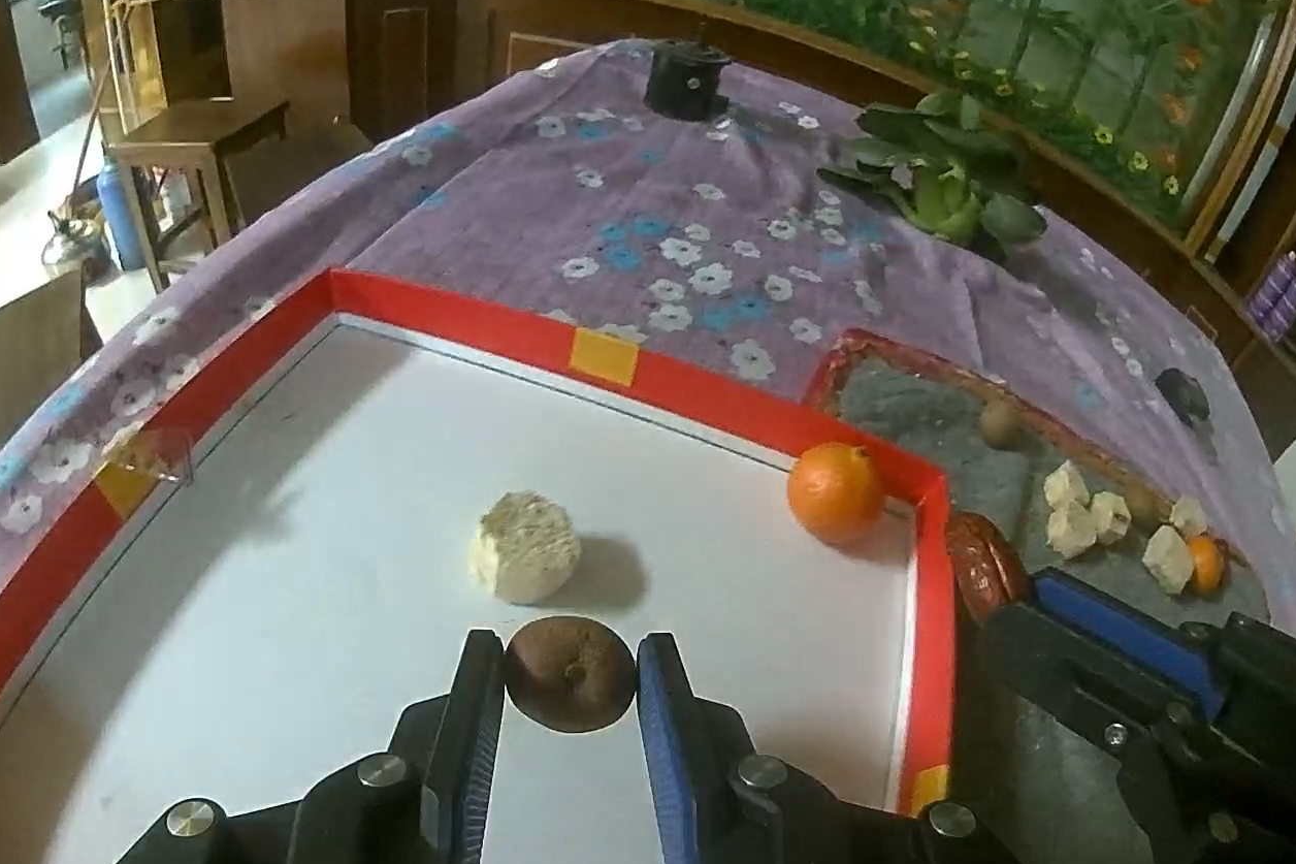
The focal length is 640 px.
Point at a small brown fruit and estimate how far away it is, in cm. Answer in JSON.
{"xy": [571, 686], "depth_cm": 11.2}
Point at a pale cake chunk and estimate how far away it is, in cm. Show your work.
Location: (526, 547)
Opposite edges: (484, 589), (563, 510)
Size in the image = sqrt((563 - 484)^2 + (589 - 510)^2) = 112 px
True size ≈ 3.3 cm
Depth = focal length * true size / size in the image = 640 * 3.3 / 112 = 18.9 cm
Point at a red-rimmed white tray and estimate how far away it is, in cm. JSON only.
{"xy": [462, 305], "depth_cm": 23.5}
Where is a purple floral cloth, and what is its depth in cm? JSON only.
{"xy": [627, 191], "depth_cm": 35.9}
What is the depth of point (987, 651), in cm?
11.1
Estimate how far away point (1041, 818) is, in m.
0.158
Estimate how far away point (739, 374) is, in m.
0.273
